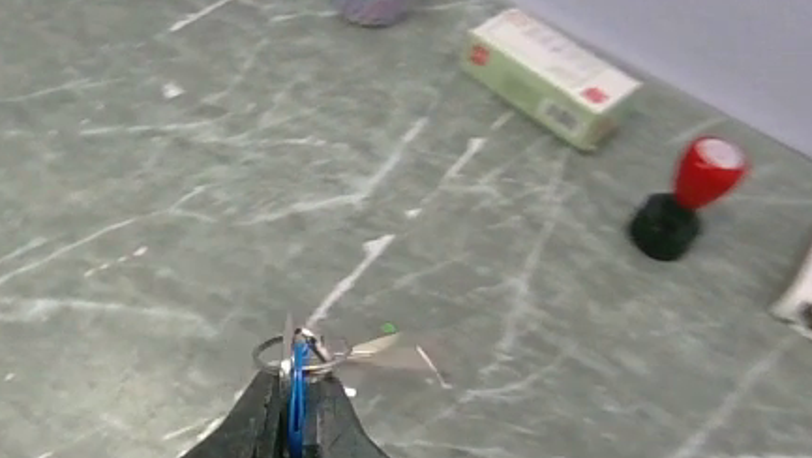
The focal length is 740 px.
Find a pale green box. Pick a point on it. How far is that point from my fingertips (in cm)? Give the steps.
Where the fingertips would meet: pixel (315, 384), depth ≈ 14.9 cm
Pale green box: pixel (518, 57), depth ≈ 50.3 cm
Ahead = object depth - fingertip depth = 50.3 - 14.9 = 35.4 cm
Right of the fingertips ≈ 13.1 cm
Down from the fingertips ≈ -18.3 cm
Total distance = √(ahead² + right² + down²) = √(35.4² + 13.1² + (-18.3)²) = 41.9 cm
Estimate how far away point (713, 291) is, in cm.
45.3
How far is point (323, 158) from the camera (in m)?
0.472
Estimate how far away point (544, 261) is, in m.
0.449
